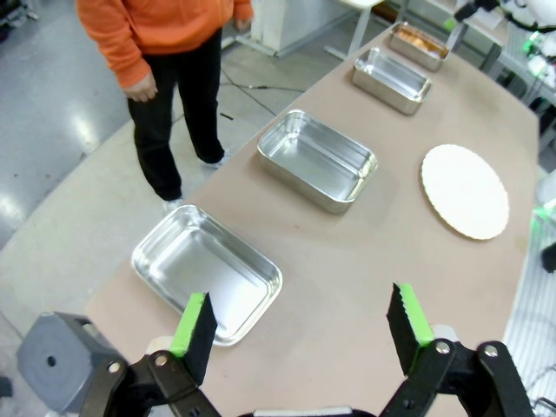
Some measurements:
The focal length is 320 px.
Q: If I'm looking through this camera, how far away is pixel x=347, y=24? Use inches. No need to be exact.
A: 97 in.
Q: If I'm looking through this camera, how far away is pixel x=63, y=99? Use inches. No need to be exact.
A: 69 in.
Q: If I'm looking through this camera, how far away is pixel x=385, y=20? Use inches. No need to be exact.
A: 102 in.
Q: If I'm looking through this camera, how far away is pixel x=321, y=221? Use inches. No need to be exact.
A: 20 in.
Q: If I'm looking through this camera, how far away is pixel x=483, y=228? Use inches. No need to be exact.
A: 21 in.
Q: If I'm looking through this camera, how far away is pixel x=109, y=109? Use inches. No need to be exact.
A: 68 in.
